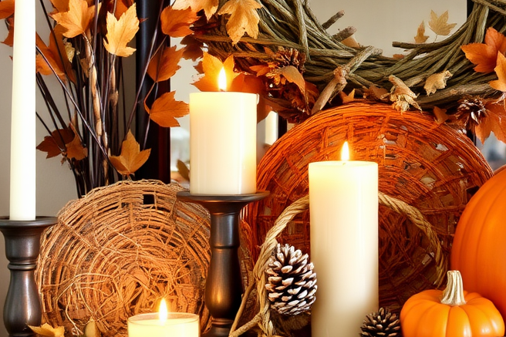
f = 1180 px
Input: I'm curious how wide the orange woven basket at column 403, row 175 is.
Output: ~0.25 m
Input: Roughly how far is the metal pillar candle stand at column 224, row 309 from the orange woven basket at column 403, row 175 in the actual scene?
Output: ~0.26 m
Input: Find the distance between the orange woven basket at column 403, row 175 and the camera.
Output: ~1.35 m
